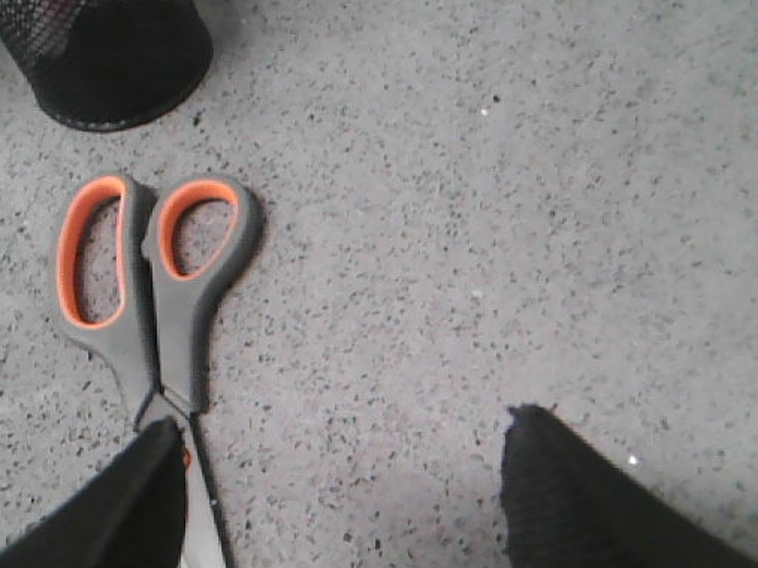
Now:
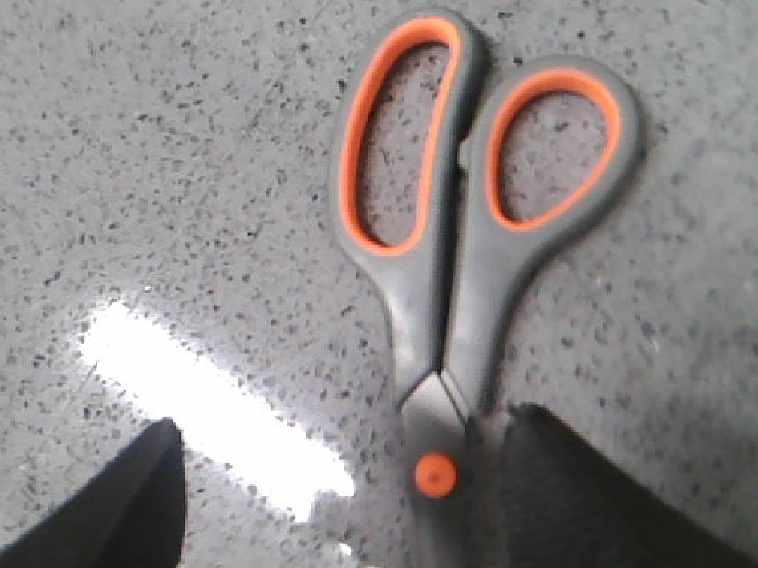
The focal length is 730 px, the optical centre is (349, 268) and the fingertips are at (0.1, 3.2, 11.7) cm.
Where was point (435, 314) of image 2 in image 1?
[148, 353]
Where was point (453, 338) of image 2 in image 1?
[164, 363]
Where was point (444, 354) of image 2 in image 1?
[161, 378]
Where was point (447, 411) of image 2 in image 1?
[174, 415]
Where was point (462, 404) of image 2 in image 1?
[184, 407]
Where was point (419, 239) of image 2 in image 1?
[124, 307]
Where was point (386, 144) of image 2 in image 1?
[94, 268]
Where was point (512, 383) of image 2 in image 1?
[219, 384]
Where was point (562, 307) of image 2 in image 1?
[240, 323]
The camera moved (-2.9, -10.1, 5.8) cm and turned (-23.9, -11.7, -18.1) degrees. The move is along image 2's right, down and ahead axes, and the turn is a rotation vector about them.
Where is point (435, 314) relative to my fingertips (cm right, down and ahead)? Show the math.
Match in image 1: (148, 353)
Lens distortion: small
Corrected for the turn = (148, 353) rotated by (23.9, 11.7, 18.1) degrees = (328, 2)
Disparity in y = 2 − 314 = -312 px
Pixels from centre = 2 − 268 = -266 px
Depth = (focal length × move down − pixels from centre × move ahead) ÷ disparity = (730 × (-10.1) − (-266) × 5.8) ÷ (-312) = (-7373 − (-1542.8)) ÷ (-312) = -5830.2 ÷ (-312) = 18.7 cm
Right of the camera = (x − centre x) × depth ÷ focal length = (435 − 349) × 18.7 ÷ 730 = 2.2 cm
Down from the camera = (y − centre y) × depth ÷ focal length = (314 − 268) × 18.7 ÷ 730 = 1.2 cm
Offset = (right, down, depth) − fingertips = (2.2, 1.2, 18.7) − (0.1, 3.2, 11.7) = (2.1, -2.0, 7.0) cm
Between the fingers? no
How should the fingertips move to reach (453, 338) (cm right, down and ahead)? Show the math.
Match in image 1: (164, 363)
Lens distortion: small
Corrected for the turn = (164, 363) rotated by (23.9, 11.7, 18.1) degrees = (340, 17)
Disparity in y = 17 − 338 = -321 px
Pixels from centre = 17 − 268 = -251 px
Depth = (focal length × move down − pixels from centre × move ahead) ÷ disparity = (730 × (-10.1) − (-251) × 5.8) ÷ (-321) = (-7373 − (-1455.8)) ÷ (-321) = -5917.2 ÷ (-321) = 18.4 cm
Right of the camera = (x − centre x) × depth ÷ focal length = (453 − 349) × 18.4 ÷ 730 = 2.6 cm
Down from the camera = (y − centre y) × depth ÷ focal length = (338 − 268) × 18.4 ÷ 730 = 1.8 cm
Offset = (right, down, depth) − fingertips = (2.6, 1.8, 18.4) − (0.1, 3.2, 11.7) = (2.5, -1.4, 6.7) cm
Between the fingers? no
